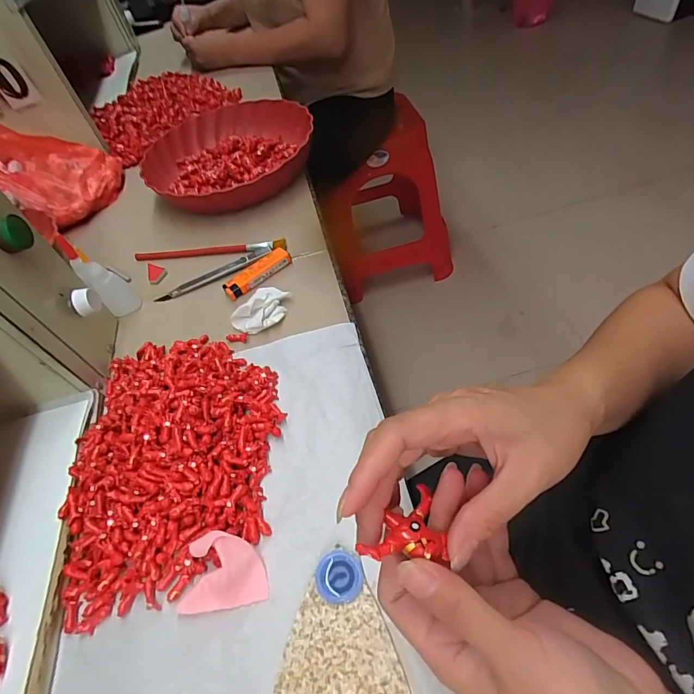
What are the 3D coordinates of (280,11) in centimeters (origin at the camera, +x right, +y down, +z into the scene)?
(-12.9, -64.7, 82.6)

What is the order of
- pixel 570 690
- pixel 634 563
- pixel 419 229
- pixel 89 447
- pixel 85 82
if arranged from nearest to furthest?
pixel 570 690, pixel 634 563, pixel 89 447, pixel 85 82, pixel 419 229

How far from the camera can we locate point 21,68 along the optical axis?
0.59 meters

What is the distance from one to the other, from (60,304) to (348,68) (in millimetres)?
817

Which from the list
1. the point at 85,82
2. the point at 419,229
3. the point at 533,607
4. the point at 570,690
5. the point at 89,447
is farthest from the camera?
the point at 419,229

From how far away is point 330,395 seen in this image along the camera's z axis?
1.195ft

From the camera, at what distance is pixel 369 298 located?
1435mm

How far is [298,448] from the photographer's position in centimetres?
34.3

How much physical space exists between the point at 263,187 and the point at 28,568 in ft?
1.44

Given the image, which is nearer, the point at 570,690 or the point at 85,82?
the point at 570,690

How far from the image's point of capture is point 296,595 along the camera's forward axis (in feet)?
0.92

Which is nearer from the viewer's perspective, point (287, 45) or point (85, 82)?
point (287, 45)

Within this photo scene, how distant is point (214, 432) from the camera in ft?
1.10

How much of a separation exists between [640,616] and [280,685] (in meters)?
0.20

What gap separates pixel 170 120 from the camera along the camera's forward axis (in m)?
0.73

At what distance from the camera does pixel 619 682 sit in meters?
0.16

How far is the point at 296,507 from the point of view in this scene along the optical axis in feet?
1.02

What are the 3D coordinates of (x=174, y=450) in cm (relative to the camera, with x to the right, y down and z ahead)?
(-13.0, 7.8, 32.2)

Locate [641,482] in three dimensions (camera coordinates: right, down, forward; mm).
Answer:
(170, 78, 248)

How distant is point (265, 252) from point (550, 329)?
1.58 meters

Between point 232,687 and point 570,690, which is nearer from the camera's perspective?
point 570,690

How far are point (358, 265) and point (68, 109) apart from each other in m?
0.83

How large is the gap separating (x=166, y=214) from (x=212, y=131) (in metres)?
0.17
